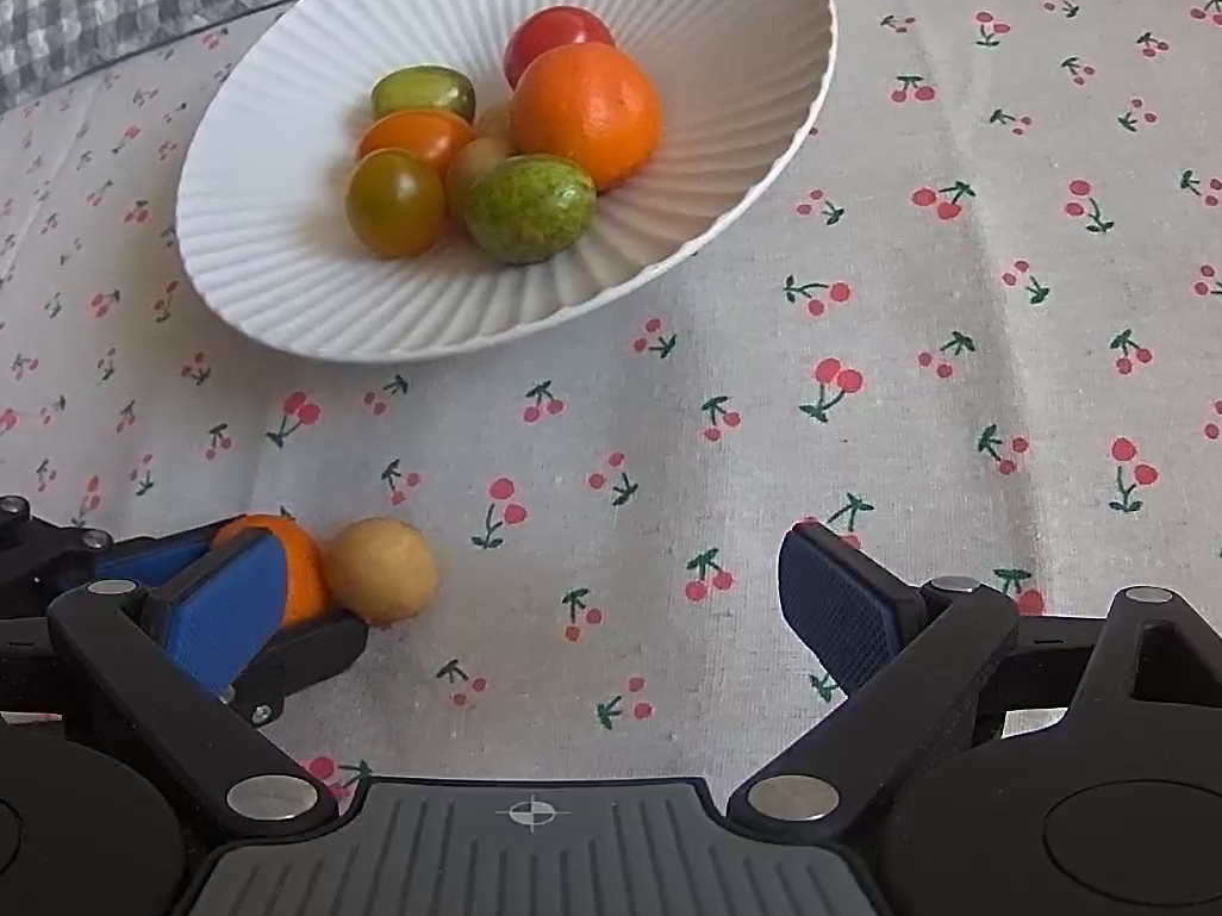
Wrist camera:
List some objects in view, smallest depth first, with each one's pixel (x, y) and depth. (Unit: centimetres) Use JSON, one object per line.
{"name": "light brown ball", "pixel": [384, 571], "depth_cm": 19.9}
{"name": "green fruit", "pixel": [530, 209], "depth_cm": 21.7}
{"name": "green fruit", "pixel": [396, 205], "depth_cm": 24.2}
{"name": "red tomato", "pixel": [547, 29], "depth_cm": 26.2}
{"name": "green fruit", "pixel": [415, 86], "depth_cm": 28.1}

